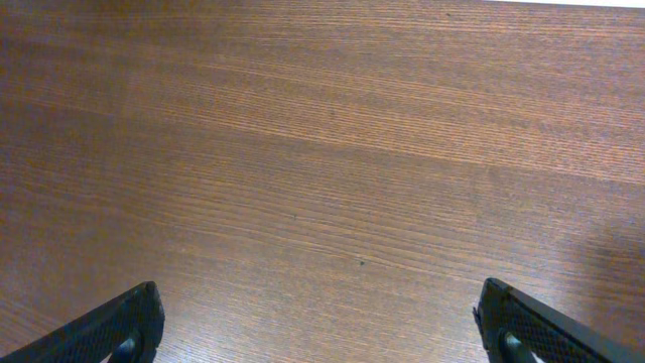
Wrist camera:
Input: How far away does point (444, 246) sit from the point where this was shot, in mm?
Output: around 293 mm
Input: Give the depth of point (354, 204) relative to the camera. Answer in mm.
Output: around 308 mm
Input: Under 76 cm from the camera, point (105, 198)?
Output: yes
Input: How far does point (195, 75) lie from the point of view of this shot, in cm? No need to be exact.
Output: around 34 cm
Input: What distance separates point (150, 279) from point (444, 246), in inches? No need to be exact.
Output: around 12 in
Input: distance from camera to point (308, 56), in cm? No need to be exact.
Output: around 32 cm
